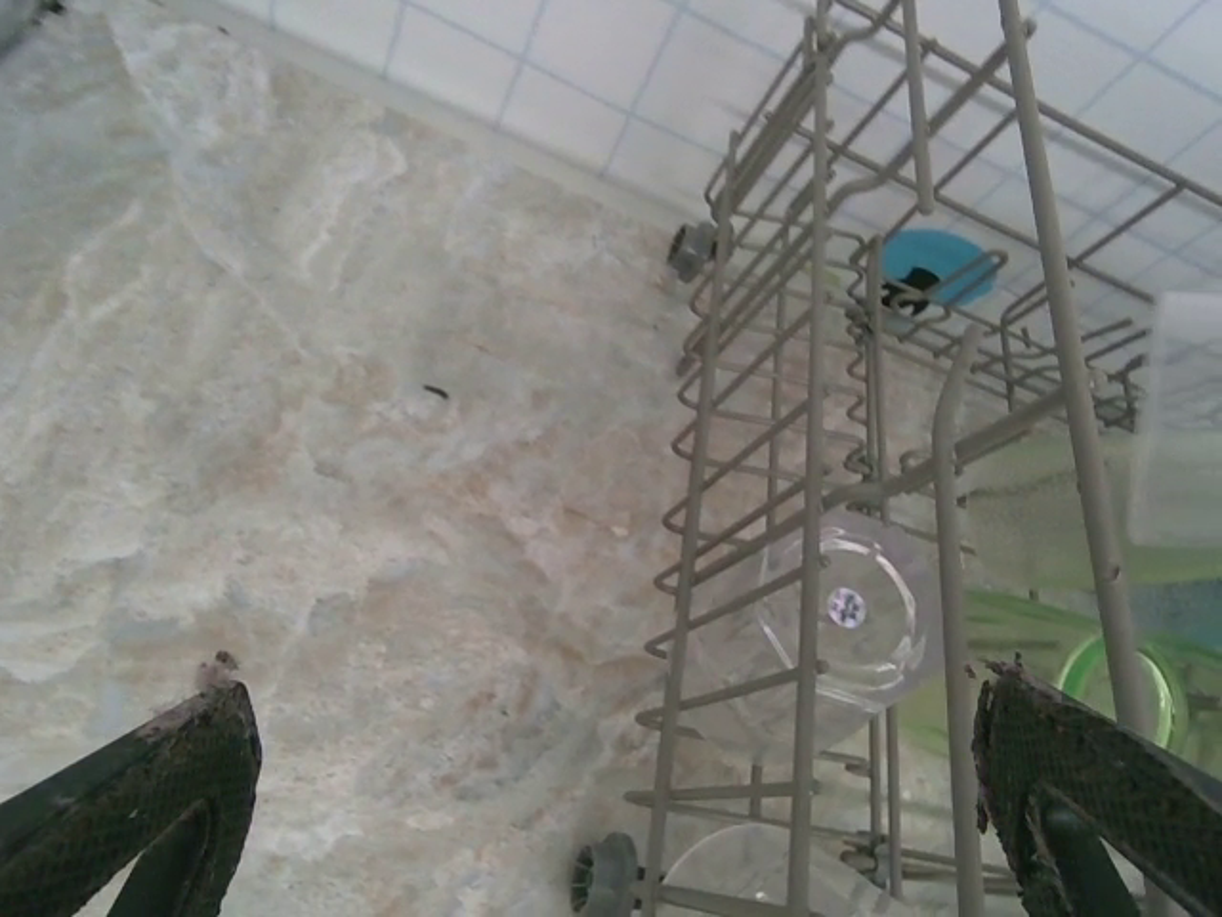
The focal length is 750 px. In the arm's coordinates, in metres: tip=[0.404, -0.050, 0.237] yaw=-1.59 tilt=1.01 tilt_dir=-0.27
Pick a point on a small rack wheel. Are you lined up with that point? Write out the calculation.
Small rack wheel: pixel (604, 868)
Spot straight below the gripper: (393, 805)
Error right in the picture: about 0.075 m
Error up in the picture: about -0.022 m
Picture right, in the arm's axes = (cos(yaw), sin(yaw)) = (cos(-1.59), sin(-1.59)) = (-0.019, -1.000)
Picture up, in the arm's axes = (-sin(yaw), cos(yaw)) = (1.000, -0.019)
Move = error right * picture right + error up * picture up = 0.075 * (-0.019, -1.000) + (-0.022) * (1.000, -0.019) = (-0.023, -0.075) m
Goal = tip + move = (0.404, -0.050) + (-0.023, -0.075) = (0.381, -0.125) m
Distance to move = sqrt((-0.023)^2 + (-0.075)^2) = 0.078 m
Lined up (within 0.02 m)? 0.078 >= 0.02, so no
